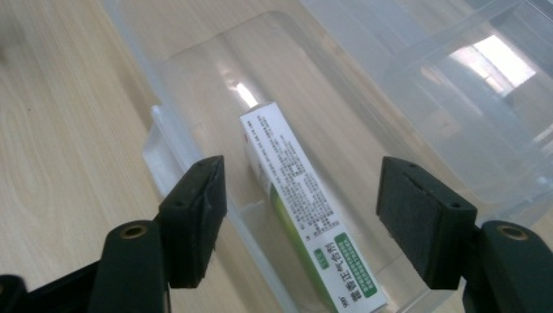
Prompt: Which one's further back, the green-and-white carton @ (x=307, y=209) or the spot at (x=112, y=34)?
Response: The spot at (x=112, y=34), by depth.

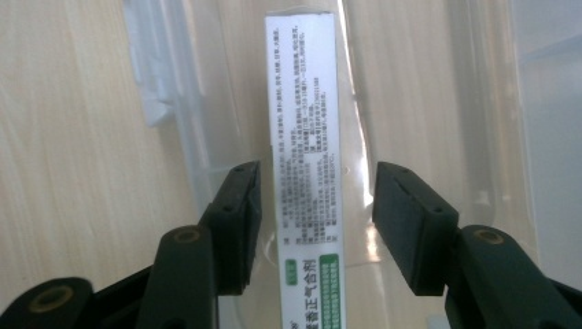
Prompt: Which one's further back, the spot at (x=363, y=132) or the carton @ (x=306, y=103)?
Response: The spot at (x=363, y=132), by depth.

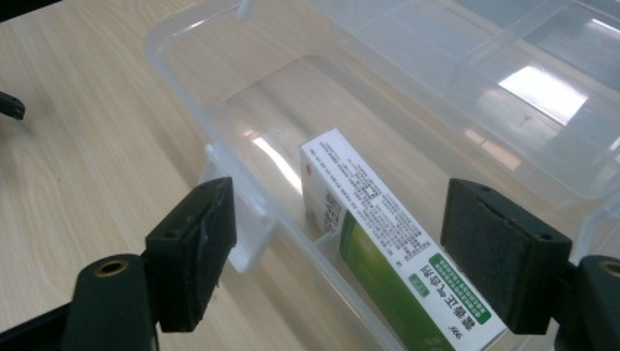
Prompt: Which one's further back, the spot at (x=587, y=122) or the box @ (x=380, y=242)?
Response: The spot at (x=587, y=122), by depth.

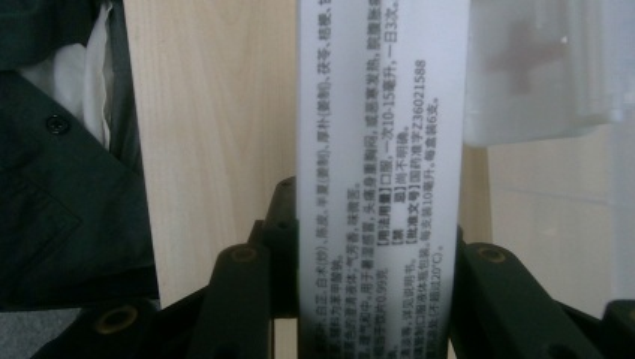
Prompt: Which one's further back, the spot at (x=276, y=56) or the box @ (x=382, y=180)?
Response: The spot at (x=276, y=56), by depth.

